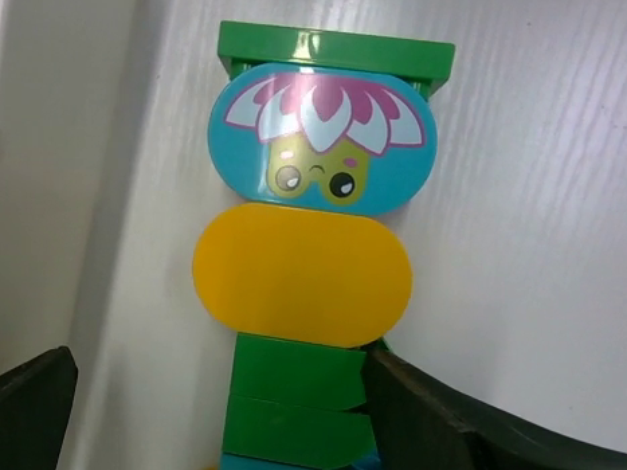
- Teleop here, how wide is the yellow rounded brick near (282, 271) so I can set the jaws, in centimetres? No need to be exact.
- 4 centimetres
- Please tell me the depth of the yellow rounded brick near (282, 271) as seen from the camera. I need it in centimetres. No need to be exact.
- 15 centimetres
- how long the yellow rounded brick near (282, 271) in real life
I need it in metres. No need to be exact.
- 0.06 metres
